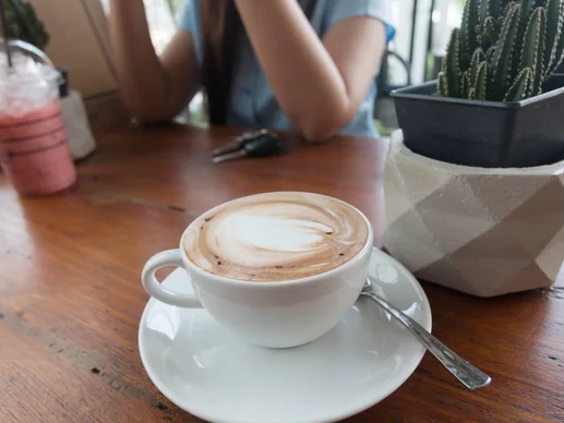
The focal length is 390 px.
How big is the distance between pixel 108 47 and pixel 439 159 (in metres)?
1.16

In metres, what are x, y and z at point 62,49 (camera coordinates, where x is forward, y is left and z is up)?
(1.07, 0.59, 0.44)

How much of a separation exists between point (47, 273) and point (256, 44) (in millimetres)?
555

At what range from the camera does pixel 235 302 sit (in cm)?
26

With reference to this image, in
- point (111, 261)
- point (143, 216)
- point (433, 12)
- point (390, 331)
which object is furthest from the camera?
point (433, 12)

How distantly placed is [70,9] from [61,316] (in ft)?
3.39

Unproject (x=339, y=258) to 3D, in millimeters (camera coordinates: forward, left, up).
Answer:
(274, -40, -33)

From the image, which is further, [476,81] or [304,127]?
[304,127]

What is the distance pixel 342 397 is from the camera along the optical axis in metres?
0.24

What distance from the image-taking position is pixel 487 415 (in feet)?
0.82

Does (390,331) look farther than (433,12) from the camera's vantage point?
No

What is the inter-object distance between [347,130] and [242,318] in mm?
819

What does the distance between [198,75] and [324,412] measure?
3.54 ft

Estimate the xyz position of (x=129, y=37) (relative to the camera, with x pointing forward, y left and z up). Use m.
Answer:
(0.93, 0.36, 0.41)

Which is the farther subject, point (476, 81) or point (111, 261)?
point (111, 261)

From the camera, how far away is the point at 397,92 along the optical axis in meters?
0.36

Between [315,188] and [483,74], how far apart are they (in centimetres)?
32

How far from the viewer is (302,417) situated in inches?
8.9

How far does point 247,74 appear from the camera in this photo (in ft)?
3.58

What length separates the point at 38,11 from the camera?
3.29 ft

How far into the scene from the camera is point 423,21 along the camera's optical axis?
165 centimetres

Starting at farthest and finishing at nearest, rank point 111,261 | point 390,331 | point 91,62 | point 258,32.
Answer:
point 91,62 > point 258,32 > point 111,261 > point 390,331

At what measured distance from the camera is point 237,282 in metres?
0.25
